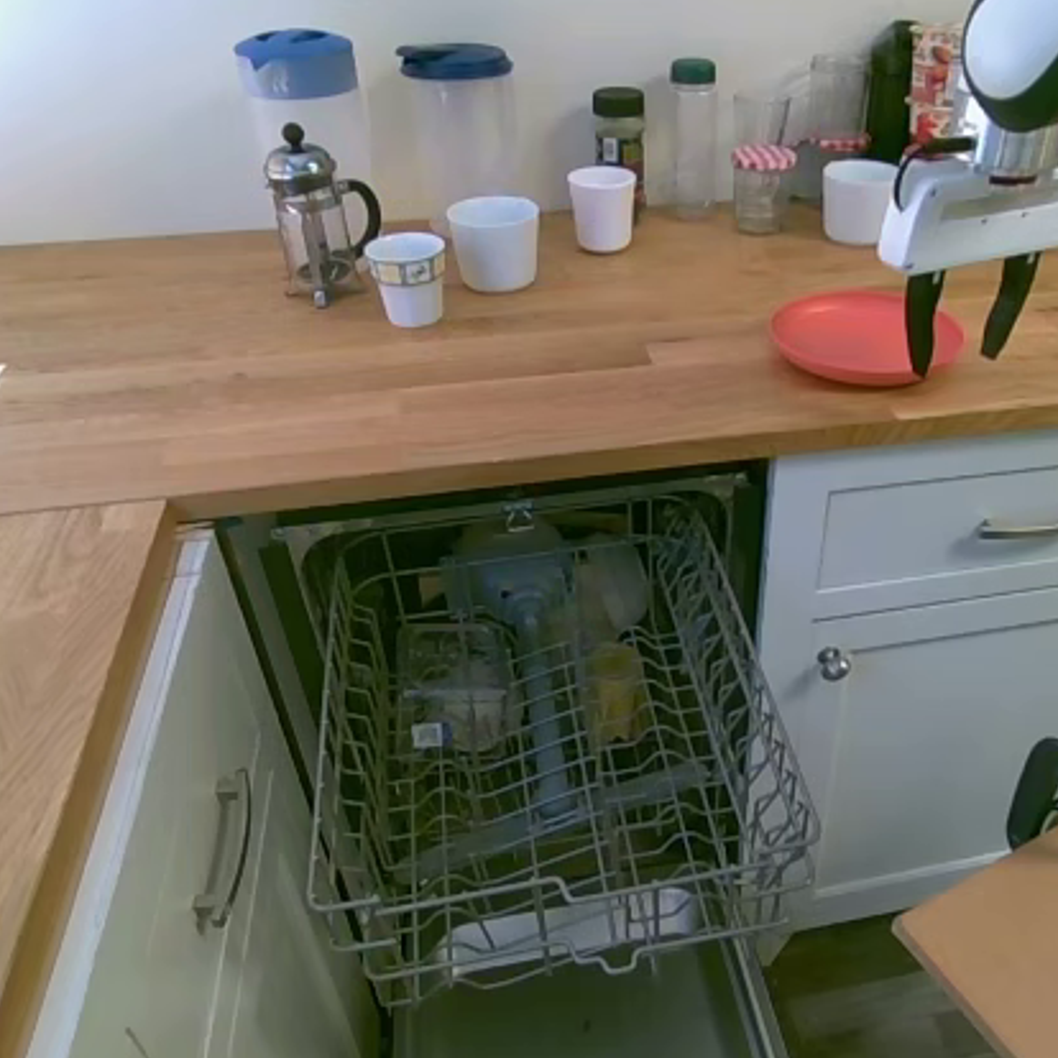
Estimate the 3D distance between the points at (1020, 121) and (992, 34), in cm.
5.4
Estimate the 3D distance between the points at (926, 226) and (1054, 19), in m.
0.192
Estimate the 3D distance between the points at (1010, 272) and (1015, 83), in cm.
26.5
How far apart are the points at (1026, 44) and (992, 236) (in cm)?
21.7
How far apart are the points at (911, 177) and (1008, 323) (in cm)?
19.1
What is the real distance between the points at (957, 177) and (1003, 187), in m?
0.043
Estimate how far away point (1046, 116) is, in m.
0.606
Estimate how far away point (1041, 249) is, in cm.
83.4
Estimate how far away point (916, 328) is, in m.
0.831
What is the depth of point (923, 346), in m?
0.832
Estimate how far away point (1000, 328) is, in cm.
87.3
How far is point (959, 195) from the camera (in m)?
0.750
